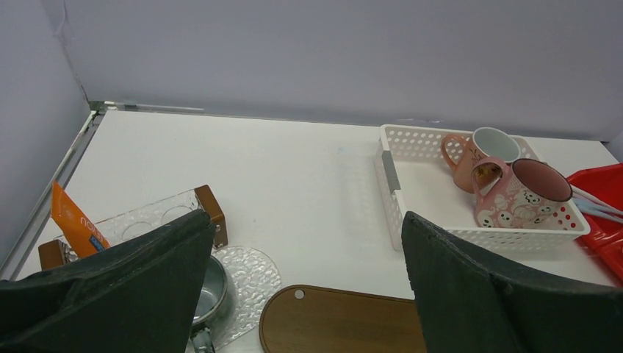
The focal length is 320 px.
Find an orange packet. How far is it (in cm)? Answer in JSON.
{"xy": [77, 224], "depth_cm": 31.2}
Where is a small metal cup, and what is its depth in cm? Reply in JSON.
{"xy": [209, 290], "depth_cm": 38.7}
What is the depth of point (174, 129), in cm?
59.0
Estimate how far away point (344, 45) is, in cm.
56.1
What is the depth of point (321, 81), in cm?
61.5
